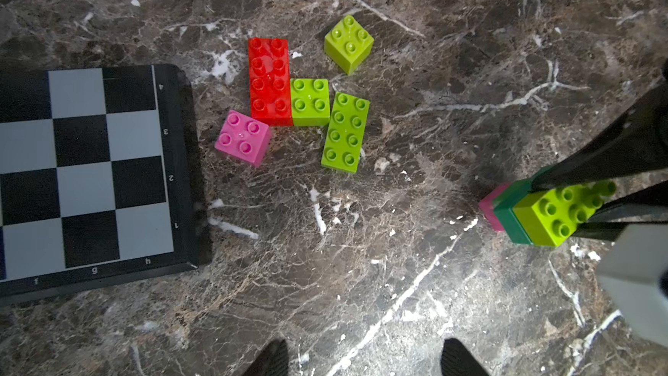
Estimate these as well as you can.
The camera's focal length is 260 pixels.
<question>To separate the lime square from the gripper, is it good advice to move the lime square toward the camera image's left?</question>
<answer>Yes</answer>
<question>Treating the image as a 2D array with row 0 at the bottom, is the lime cube near (348, 42) in a higher-numbered row than the long lime brick near (344, 132)?</question>
<answer>Yes</answer>
